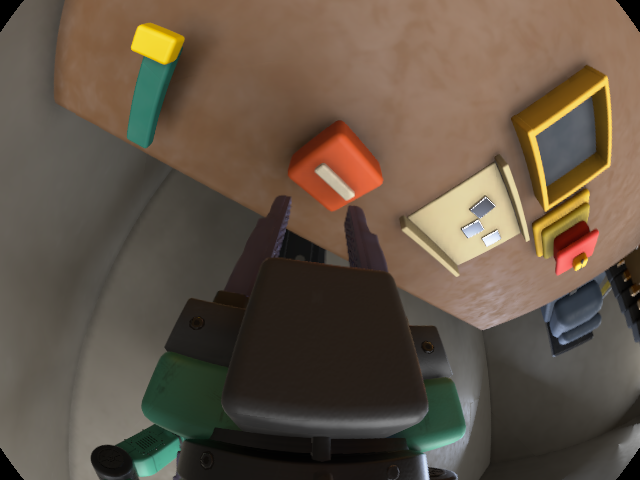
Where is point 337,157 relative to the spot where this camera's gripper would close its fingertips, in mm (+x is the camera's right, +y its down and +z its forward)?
(14, -40, -5)

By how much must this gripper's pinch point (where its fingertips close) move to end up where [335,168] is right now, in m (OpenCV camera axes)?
(0.013, -0.033, 0.003)

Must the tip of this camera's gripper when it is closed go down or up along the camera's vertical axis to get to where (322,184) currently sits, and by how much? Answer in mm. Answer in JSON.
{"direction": "up", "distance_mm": 24}

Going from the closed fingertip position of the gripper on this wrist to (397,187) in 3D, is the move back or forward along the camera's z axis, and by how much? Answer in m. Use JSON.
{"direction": "forward", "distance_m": 0.054}

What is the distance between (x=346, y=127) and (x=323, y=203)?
6.9cm

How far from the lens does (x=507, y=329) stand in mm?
2963

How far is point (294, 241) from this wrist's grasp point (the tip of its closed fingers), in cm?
71.0

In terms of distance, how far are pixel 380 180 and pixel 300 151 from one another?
0.07m

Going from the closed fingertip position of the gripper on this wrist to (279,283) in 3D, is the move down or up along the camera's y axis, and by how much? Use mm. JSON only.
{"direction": "down", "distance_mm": 30}

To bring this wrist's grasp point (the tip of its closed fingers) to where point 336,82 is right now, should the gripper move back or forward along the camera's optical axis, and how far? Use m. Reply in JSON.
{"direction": "back", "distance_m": 0.023}

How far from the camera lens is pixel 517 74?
0.10 meters

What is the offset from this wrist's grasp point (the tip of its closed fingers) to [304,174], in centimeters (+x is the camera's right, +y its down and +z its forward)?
(-1.1, -3.0, 1.0)

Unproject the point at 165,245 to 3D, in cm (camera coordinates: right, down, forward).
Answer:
(-66.6, 2.4, 83.7)

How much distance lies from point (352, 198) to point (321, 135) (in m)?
0.06

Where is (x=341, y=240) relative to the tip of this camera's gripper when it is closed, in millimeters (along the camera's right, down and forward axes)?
(29, 22, 131)

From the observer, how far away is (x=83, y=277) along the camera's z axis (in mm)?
396

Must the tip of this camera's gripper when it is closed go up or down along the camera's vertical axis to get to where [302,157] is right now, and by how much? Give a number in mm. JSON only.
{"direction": "up", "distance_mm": 43}

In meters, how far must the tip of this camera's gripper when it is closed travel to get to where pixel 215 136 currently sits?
0.12

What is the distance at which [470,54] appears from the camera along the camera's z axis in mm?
106

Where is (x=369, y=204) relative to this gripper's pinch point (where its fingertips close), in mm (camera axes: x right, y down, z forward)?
(55, -17, 77)
